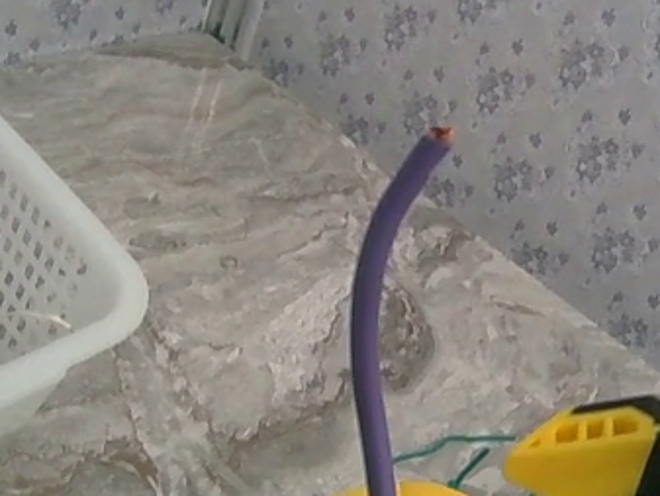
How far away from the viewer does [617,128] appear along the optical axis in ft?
2.162

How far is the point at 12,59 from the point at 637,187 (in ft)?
1.832

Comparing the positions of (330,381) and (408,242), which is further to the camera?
(408,242)

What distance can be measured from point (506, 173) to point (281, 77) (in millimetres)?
284

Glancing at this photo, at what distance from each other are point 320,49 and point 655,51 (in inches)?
13.71

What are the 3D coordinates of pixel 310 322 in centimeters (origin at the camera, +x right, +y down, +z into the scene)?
(-1.3, 5.2, 53.8)

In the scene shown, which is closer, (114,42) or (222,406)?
(222,406)

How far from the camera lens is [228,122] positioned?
69.6cm

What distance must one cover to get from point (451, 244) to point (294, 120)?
196 millimetres

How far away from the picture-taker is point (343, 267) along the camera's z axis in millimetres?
596

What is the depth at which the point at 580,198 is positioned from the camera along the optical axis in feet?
2.297

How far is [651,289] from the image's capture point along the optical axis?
68.9 cm

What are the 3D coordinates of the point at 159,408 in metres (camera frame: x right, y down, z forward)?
(-0.096, 0.091, 0.445)

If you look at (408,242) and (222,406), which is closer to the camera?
(222,406)

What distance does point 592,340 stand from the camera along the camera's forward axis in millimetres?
634

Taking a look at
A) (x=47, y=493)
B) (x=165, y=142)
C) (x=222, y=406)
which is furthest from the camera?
(x=165, y=142)

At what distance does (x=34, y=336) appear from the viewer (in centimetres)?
40.6

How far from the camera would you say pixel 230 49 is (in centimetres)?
80.6

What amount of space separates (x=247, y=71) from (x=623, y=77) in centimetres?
36.4

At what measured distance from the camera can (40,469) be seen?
0.395 meters

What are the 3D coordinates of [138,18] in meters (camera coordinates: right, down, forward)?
(-0.189, -0.227, 0.771)

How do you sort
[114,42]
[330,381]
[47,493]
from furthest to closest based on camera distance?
[114,42]
[330,381]
[47,493]

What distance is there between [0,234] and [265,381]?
0.175m
